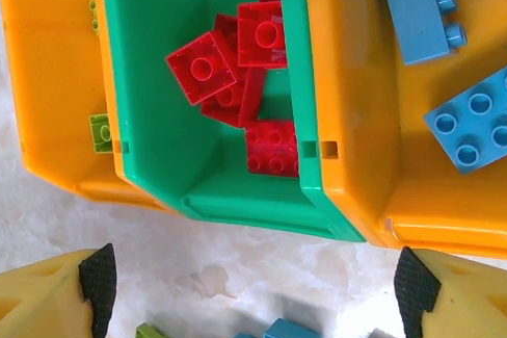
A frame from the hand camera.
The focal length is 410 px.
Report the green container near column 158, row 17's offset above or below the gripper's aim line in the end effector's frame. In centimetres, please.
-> 2.0 centimetres up
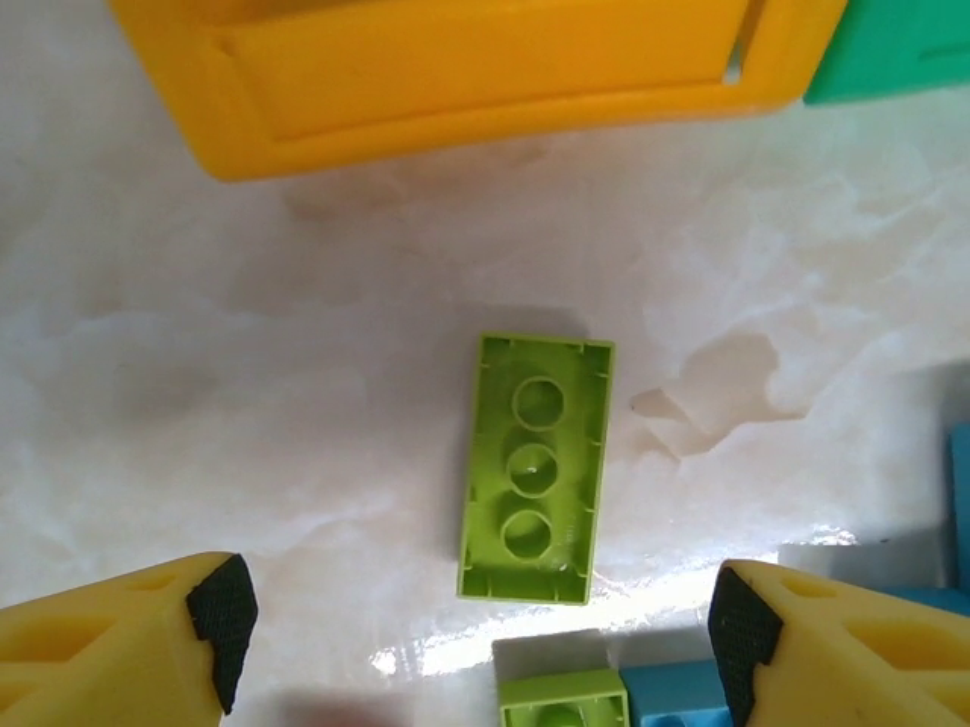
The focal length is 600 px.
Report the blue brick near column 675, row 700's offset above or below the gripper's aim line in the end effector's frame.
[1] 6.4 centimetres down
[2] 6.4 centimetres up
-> 1
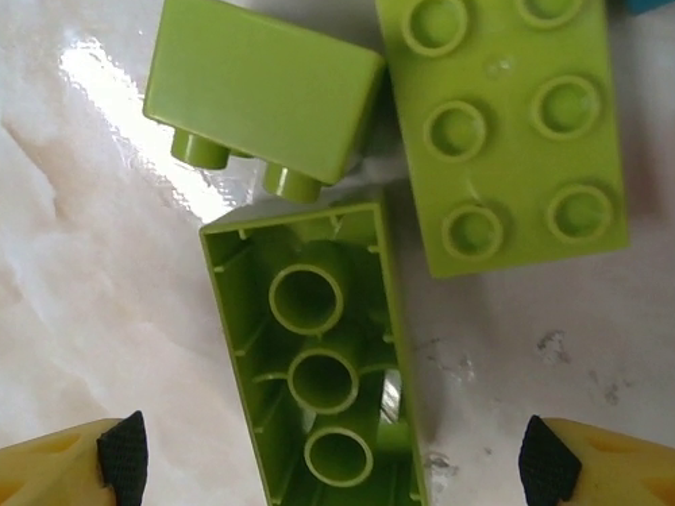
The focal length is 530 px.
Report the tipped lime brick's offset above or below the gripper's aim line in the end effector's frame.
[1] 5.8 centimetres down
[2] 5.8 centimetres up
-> 2
